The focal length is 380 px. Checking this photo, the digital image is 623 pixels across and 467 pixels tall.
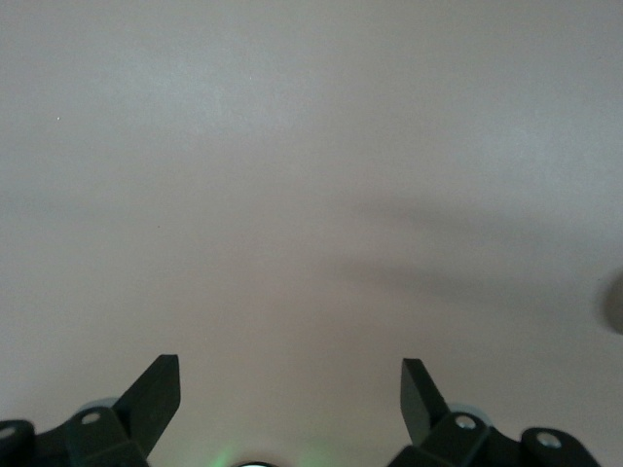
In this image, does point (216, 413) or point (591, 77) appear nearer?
point (591, 77)

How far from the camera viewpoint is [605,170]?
53.1 centimetres

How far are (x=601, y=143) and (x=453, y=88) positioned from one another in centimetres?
22.3

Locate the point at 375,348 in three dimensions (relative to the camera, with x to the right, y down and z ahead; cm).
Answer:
(9.8, 17.9, 60.8)

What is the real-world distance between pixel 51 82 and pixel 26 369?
18.76 inches

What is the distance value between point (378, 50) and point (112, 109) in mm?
385

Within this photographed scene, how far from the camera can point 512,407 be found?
0.62m

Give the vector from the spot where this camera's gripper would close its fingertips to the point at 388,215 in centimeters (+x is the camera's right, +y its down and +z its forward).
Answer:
(12.0, -9.5, 39.4)

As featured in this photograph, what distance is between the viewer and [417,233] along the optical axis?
1.846 feet

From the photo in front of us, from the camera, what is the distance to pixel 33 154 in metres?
0.56

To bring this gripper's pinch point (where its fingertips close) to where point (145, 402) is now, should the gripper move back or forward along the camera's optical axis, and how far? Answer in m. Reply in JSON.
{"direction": "back", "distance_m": 0.042}

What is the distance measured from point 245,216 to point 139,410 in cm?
45.9

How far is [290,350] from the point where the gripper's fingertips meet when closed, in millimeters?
469

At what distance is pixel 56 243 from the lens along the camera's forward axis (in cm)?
58.9

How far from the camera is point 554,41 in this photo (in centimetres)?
49.6

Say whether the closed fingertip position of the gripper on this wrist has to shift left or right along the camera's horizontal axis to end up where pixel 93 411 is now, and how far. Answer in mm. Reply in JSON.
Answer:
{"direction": "left", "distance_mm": 59}

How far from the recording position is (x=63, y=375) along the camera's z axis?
643mm

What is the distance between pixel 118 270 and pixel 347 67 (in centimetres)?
46.4

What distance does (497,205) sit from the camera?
1.800 feet

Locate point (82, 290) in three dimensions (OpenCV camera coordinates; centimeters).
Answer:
(-37.6, 8.5, 60.6)

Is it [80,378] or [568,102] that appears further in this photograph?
[80,378]

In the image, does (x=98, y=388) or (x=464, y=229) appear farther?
(x=98, y=388)

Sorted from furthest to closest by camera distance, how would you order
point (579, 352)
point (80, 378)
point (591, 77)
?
point (80, 378) → point (579, 352) → point (591, 77)

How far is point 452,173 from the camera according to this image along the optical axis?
1.775 feet

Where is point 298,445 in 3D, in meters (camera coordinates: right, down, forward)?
(-0.028, 0.364, 0.657)

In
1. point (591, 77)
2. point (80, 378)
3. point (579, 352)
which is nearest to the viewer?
point (591, 77)

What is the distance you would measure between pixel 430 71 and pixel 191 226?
40.9cm
